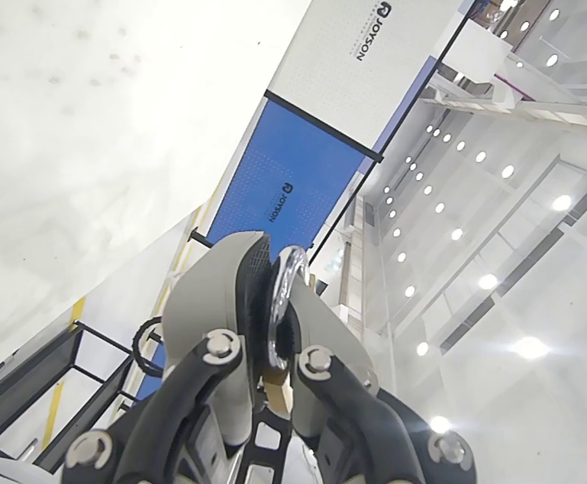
Roughly how far is the surface at 453,8 from the surface at 69,311 in the actual scene? (in centimetres) Leave out the unit.
Answer: 306
Could you estimate how far the surface at 417,354 is from the camera? (in centimetres) Leave out the unit.
Answer: 985
i need the depth for the surface at 26,475
(in centimetres) Leave out the unit.
Answer: 40
